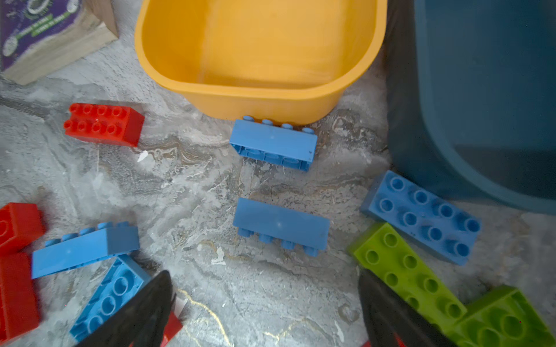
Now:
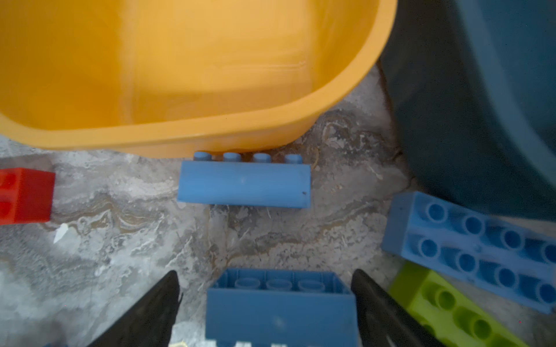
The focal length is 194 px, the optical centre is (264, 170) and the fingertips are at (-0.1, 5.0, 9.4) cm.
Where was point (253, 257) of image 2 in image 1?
[267, 197]
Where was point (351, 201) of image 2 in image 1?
[344, 174]
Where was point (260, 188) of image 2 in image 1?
[282, 144]
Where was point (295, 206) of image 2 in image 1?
[303, 159]
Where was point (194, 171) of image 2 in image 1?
[242, 126]
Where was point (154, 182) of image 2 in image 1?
[209, 135]
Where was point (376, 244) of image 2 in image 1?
[356, 207]
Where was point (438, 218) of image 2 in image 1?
[398, 188]
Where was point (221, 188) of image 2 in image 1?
[257, 140]
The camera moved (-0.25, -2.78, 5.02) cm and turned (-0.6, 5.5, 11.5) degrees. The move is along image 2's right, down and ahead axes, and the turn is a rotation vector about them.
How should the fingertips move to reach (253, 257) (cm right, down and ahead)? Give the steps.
Match in image 1: (267, 197)
Lens distortion: small
Without the rotation = (267, 197) rotated by (0.6, -5.5, -11.5) degrees = (254, 196)
Disparity in y = 196 - 257 = -61 px
Pixels from centre = 196 - 170 = 26 px
Depth = (focal length * move down - pixels from centre * move ahead) / disparity = (194 * (-2.78) - 26 * 5.02) / (-61) = (-539.32 - 130.52) / (-61) = -669.84 / (-61) = 11.0 cm
Right of the camera ~ -0.6 cm
Down from the camera ~ 4.7 cm
Offset = (right, down, depth) - fingertips = (-0.6, 4.7, 11.0) - (-0.1, 5.0, 9.4) = (-0.5, -0.3, 1.6) cm
Between the fingers? no
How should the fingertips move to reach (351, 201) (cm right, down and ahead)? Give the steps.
Match in image 1: (344, 174)
Lens distortion: small
Without the rotation = (344, 174) rotated by (0.6, -5.5, -11.5) degrees = (322, 158)
Disparity in y = 158 - 201 = -43 px
Pixels from centre = 158 - 170 = -12 px
Depth = (focal length * move down - pixels from centre * move ahead) / disparity = (194 * (-2.78) - (-12) * 5.02) / (-43) = (-539.32 - (-60.24)) / (-43) = -479.08 / (-43) = 11.1 cm
Right of the camera = (x - centre x) * depth / focal length = (351 - 264) * 11.1 / 194 = 5.0 cm
Down from the camera = (y - centre y) * depth / focal length = (201 - 170) * 11.1 / 194 = 1.8 cm
Offset = (right, down, depth) - fingertips = (5.0, 1.8, 11.1) - (-0.1, 5.0, 9.4) = (5.1, -3.2, 1.7) cm
Between the fingers? no
